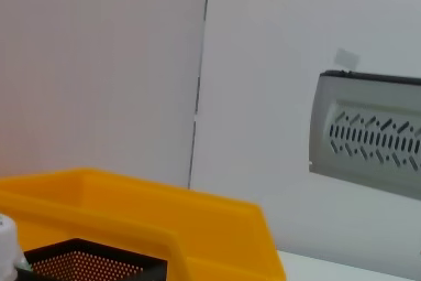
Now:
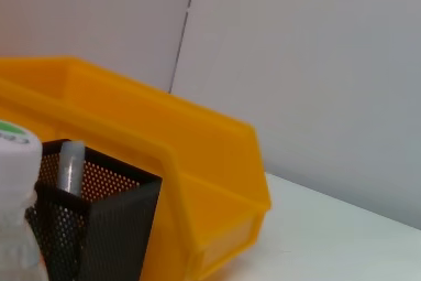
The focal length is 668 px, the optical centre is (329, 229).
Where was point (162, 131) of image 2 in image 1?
[174, 223]
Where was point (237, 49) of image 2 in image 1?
[246, 140]
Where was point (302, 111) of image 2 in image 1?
[315, 189]
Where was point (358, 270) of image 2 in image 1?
out of view
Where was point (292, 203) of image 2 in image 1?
[315, 277]
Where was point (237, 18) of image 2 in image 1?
[242, 112]
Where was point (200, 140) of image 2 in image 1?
[210, 225]
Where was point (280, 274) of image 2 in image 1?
out of view
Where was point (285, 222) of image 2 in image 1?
out of view
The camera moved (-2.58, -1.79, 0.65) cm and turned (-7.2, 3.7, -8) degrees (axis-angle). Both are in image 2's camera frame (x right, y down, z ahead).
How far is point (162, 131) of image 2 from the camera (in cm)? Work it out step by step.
Match in image 1: (174, 223)
Lens distortion: small
Corrected for the turn = (174, 223) rotated by (7.2, -3.7, 8) degrees = (134, 113)
Disparity in x = 134 - 162 = -28 px
Pixels from centre = 134 - 329 = -195 px
Depth = (focal length · move right - pixels from centre · move ahead) / disparity = (668 · (-2.58) - (-195) · 0.65) / (-28) = (-1723.44 - (-126.75)) / (-28) = -1596.69 / (-28) = 57.0 cm
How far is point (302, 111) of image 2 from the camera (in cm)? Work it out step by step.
Match in image 1: (315, 189)
Lens distortion: small
Corrected for the turn = (315, 189) rotated by (7.2, -3.7, 8) degrees = (283, 99)
Disparity in x = 283 - 302 = -19 px
Pixels from centre = 283 - 329 = -46 px
Depth = (focal length · move right - pixels from centre · move ahead) / disparity = (668 · (-2.58) - (-46) · 0.65) / (-19) = (-1723.44 - (-29.9)) / (-19) = -1693.54 / (-19) = 89.1 cm
